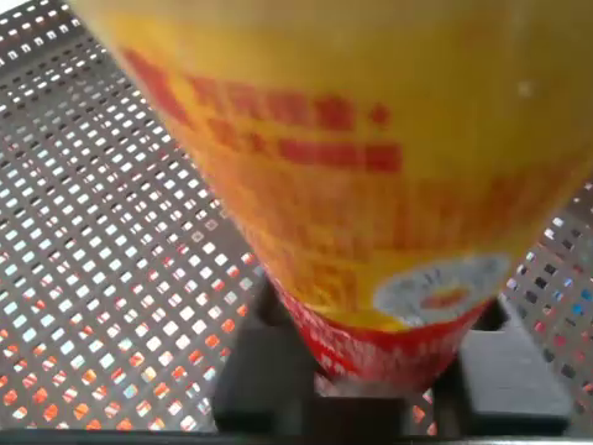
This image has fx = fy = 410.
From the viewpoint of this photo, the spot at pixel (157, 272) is 0.235 meters away.
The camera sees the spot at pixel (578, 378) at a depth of 0.194 meters.
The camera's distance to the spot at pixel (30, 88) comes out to 0.309 meters.
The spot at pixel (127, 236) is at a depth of 0.248 meters.
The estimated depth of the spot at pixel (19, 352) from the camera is 0.230 meters.
